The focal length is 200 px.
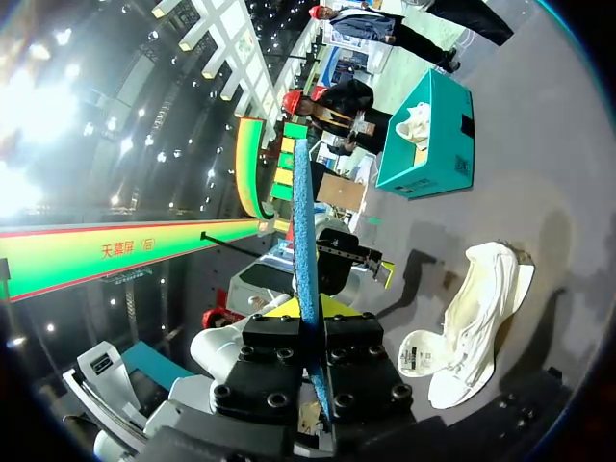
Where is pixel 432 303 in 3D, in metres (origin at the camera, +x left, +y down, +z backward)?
(-0.290, 0.198, -0.402)

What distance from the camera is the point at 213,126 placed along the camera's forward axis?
565.0 cm

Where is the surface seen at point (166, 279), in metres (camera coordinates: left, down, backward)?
(4.843, 1.923, -5.289)

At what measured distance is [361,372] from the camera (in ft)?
0.192

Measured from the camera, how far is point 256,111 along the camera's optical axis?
279.43 inches

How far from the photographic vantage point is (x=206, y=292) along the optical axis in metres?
6.466

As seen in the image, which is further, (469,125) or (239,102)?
(239,102)

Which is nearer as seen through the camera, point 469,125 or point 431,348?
point 431,348

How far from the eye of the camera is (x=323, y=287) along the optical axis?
328 millimetres

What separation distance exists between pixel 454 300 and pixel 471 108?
48.0 centimetres

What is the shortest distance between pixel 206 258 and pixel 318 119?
22.900 ft

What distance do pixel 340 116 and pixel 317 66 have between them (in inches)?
302.91

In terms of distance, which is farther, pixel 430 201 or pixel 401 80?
pixel 401 80

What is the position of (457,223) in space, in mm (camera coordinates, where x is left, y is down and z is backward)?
(-343, 5, -394)

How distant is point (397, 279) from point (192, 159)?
6.547 meters

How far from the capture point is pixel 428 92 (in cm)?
44.9

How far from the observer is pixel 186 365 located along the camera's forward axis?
17.260 ft

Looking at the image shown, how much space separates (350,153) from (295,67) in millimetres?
8035

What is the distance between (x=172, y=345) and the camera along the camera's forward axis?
17.620ft

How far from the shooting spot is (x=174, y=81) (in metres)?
3.539

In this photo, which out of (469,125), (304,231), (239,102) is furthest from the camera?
(239,102)

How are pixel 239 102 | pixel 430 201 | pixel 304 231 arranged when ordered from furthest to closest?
pixel 239 102 > pixel 430 201 > pixel 304 231

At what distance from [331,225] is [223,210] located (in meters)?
7.886
